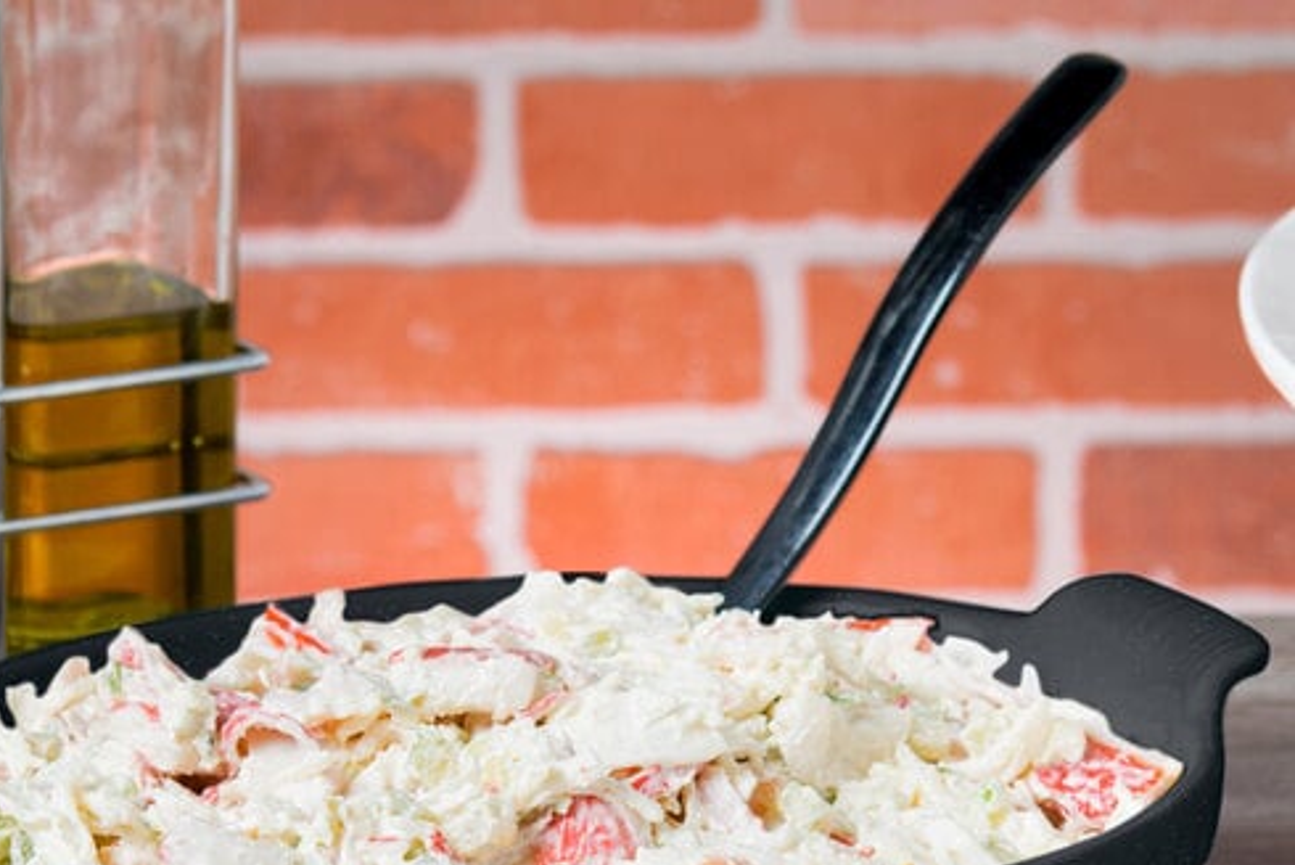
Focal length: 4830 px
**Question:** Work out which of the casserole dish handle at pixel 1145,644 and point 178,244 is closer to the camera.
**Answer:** the casserole dish handle at pixel 1145,644

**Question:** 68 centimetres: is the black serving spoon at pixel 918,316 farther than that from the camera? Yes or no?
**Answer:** yes

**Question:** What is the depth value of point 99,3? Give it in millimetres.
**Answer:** 1275 millimetres

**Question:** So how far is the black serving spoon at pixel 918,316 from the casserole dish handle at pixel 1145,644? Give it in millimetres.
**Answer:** 155 millimetres

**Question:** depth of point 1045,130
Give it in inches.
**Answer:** 49.1 inches

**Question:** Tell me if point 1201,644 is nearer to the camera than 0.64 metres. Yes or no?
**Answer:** no

